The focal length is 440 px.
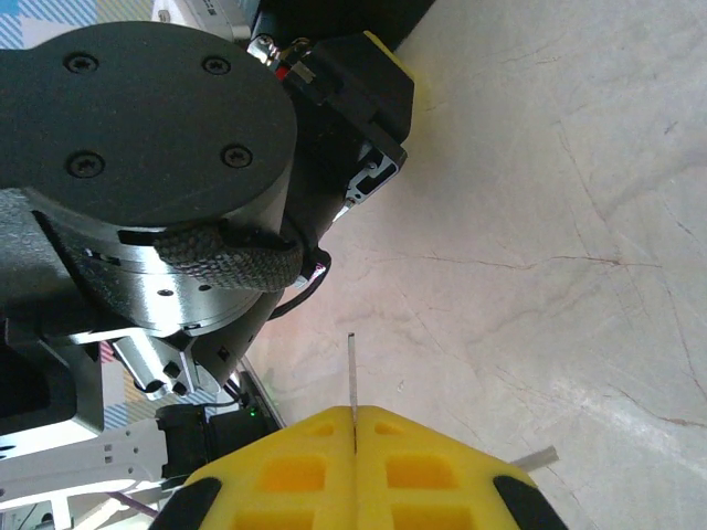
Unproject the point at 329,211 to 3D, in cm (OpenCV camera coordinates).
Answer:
(-0.8, -2.4, 19.0)

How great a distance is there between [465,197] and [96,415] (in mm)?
178

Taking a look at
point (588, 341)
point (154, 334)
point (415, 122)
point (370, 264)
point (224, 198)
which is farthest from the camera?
point (370, 264)

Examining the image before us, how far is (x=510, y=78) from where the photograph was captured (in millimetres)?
184

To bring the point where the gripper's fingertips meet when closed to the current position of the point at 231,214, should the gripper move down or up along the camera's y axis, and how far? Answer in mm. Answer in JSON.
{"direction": "up", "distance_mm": 45}

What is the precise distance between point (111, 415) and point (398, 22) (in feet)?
2.654

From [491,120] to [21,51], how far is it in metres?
0.172

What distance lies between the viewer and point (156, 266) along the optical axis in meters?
0.086

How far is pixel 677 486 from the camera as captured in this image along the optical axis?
5.44 inches

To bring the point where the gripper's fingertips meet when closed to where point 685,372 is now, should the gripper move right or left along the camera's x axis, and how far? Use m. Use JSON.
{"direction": "right", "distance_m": 0.103}

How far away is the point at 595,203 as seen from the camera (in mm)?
155

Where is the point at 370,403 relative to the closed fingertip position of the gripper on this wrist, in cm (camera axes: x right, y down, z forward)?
(1.4, 6.3, 21.9)

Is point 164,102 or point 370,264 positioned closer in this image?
point 164,102

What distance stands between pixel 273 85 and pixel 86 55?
0.125 ft

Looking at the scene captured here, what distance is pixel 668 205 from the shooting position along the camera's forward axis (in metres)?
0.135

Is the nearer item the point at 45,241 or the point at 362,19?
the point at 45,241

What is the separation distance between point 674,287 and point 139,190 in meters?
0.152

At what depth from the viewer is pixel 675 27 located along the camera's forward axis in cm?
13.0

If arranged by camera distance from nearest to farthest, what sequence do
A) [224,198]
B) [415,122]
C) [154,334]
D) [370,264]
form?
[224,198] → [154,334] → [415,122] → [370,264]

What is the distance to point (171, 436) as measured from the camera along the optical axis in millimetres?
467

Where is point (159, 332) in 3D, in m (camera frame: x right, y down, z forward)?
(-0.052, 0.018, 0.119)

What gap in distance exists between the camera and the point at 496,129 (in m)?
0.193

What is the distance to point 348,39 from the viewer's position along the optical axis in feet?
0.670

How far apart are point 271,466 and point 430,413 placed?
0.197 meters

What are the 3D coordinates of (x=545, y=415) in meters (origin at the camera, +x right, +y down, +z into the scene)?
(0.082, 0.062, 0.180)

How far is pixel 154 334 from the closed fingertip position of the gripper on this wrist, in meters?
0.065

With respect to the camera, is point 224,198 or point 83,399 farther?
point 83,399
